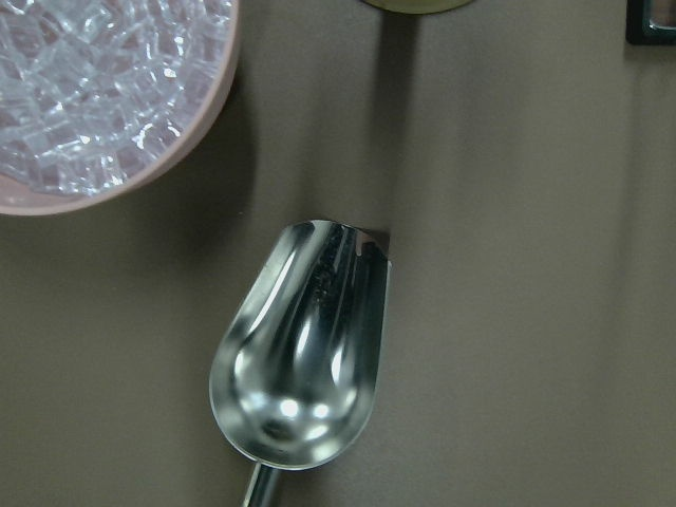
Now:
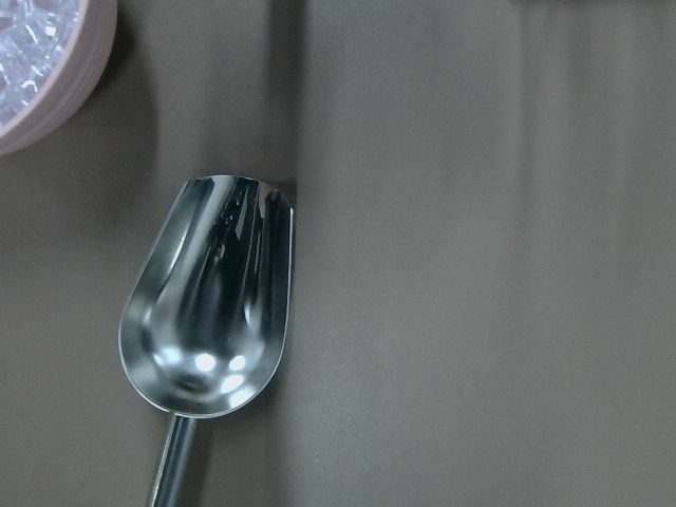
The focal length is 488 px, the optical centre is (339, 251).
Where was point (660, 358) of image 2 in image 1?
out of view
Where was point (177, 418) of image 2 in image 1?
[261, 467]
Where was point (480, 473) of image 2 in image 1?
out of view
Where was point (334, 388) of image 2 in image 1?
[410, 441]
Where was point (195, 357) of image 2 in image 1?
[281, 403]
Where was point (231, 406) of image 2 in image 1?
[315, 459]
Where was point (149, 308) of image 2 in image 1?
[240, 350]
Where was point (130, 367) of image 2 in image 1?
[218, 410]
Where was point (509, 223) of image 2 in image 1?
[601, 288]
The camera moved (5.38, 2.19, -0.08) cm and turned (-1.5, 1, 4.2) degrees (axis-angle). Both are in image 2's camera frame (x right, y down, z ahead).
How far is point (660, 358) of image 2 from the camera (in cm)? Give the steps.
In image 1: out of view, so can't triangulate
Estimated depth ~ 32.9 cm
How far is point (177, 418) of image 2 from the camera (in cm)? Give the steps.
In image 1: (261, 467)
Lens distortion: small
With the camera's turn undone = (261, 467) rotated by (1.5, -1, -4.2) degrees = (269, 458)
Parallax in x = 269 - 177 = 92 px
Pixels from centre = 269 - 339 = -70 px
Depth = (focal length * move right - pixels from centre * move ahead) / parallax = (488 * 5.38 - (-70) * (-0.08)) / 92 = (2625.44 - 5.6) / 92 = 2619.84 / 92 = 28.5 cm
